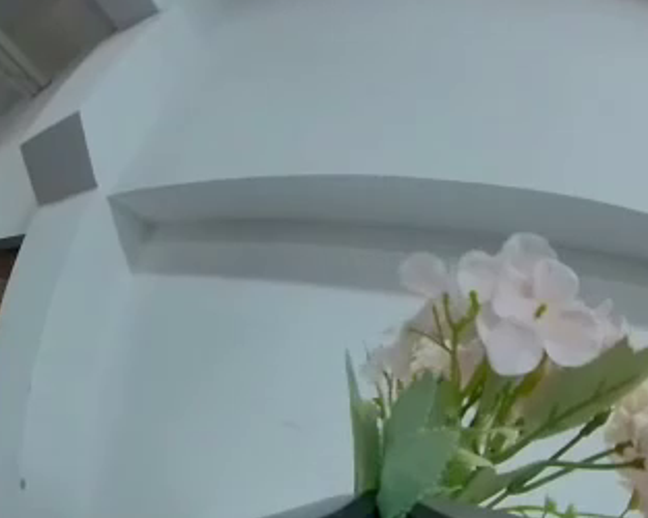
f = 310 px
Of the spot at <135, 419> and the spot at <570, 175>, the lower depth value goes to the spot at <570, 175>.
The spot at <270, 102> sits 77.5 cm from the camera.
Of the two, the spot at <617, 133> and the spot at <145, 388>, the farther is the spot at <145, 388>.
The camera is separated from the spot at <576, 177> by 46.6 cm.
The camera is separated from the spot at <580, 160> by 48.1 cm.
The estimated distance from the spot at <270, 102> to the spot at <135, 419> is 83.6 cm.
